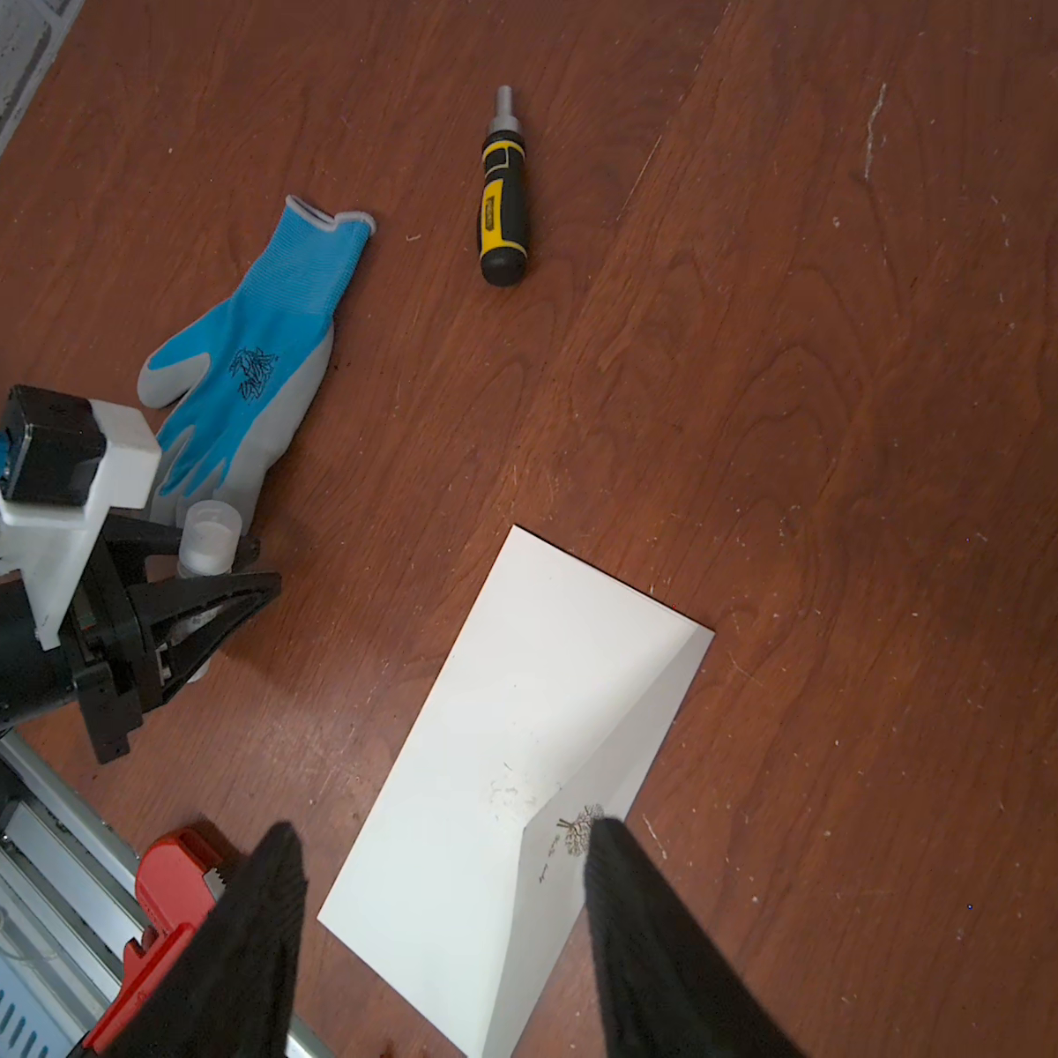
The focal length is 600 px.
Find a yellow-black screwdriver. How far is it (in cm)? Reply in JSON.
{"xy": [503, 201], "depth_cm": 33.1}
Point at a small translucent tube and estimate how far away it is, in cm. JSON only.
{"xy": [208, 540], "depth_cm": 29.9}
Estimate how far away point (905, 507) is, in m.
0.27
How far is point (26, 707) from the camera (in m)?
0.25
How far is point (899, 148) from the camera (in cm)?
30.3
